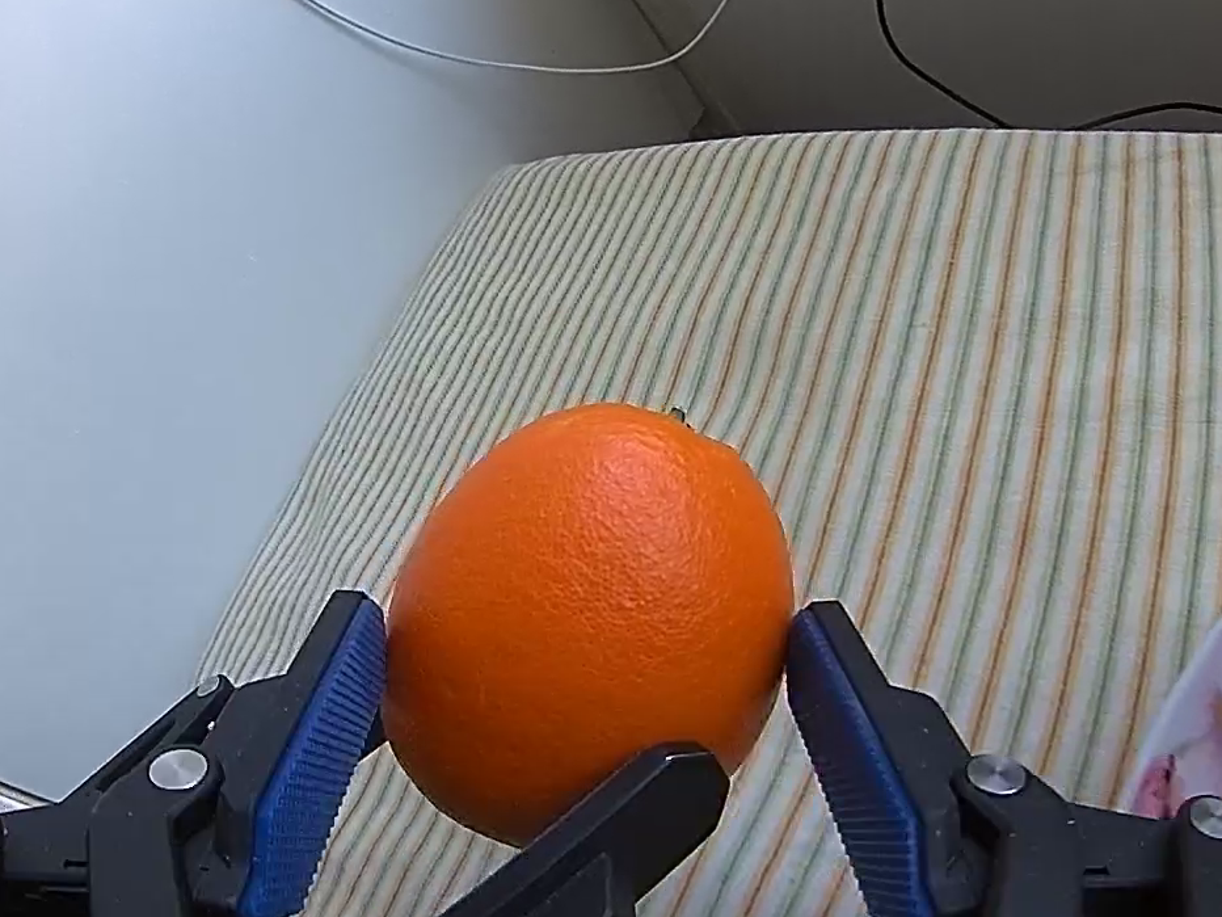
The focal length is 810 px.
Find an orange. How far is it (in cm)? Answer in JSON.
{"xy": [589, 606], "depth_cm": 9.7}
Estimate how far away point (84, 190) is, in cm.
30.3
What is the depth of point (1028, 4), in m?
0.359
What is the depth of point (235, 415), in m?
0.373
